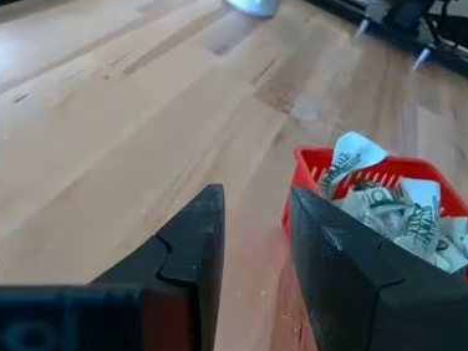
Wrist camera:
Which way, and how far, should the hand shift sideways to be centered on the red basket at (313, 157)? Looks like 4 cm right.
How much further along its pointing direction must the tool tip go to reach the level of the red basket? The red basket: 14 cm.
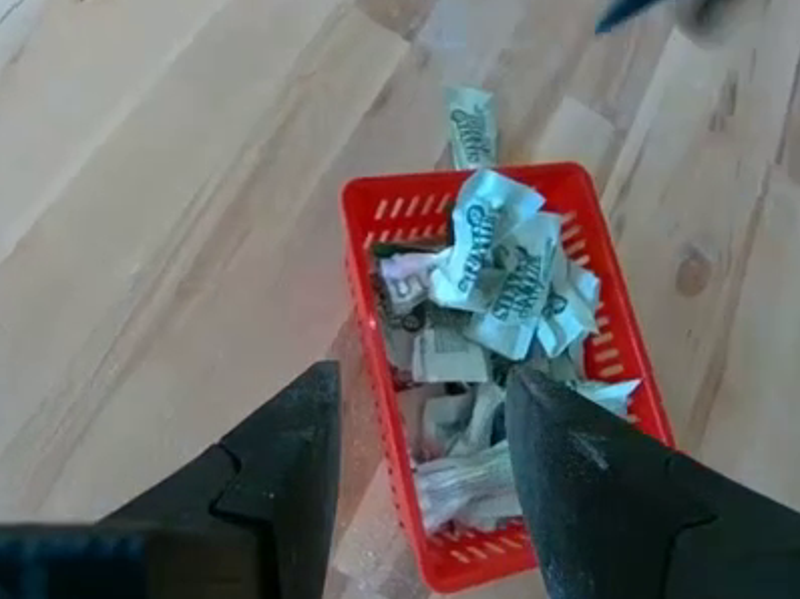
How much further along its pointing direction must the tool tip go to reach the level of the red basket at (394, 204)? The red basket: 17 cm.
